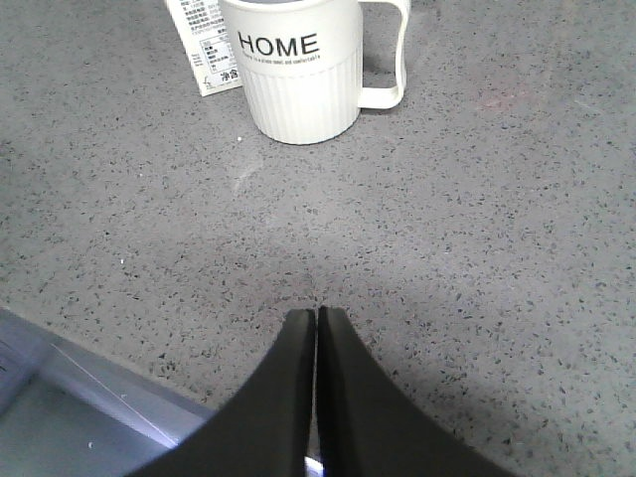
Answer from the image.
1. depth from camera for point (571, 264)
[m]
~0.245 meters.
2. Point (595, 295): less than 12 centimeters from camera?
No.
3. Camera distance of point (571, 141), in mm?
~298 millimeters.
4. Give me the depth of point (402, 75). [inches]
~12.0 inches.
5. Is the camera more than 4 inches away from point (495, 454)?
Yes.
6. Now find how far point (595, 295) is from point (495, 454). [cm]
~9.2 centimeters.
